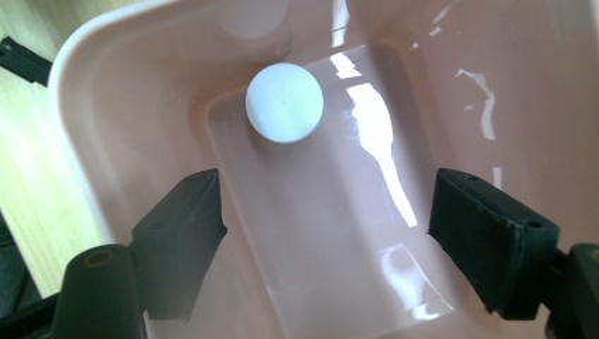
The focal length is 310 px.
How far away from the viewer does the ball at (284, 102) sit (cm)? 15.4
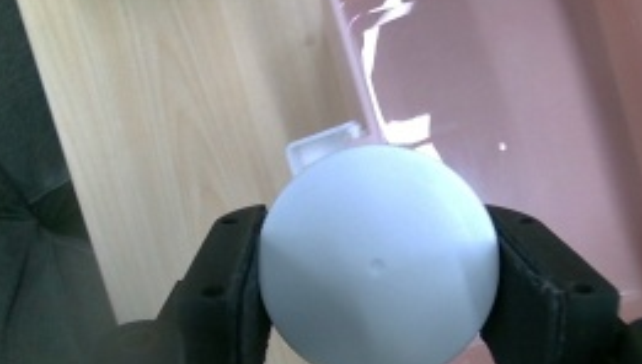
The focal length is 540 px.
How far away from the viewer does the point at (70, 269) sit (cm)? 40.0
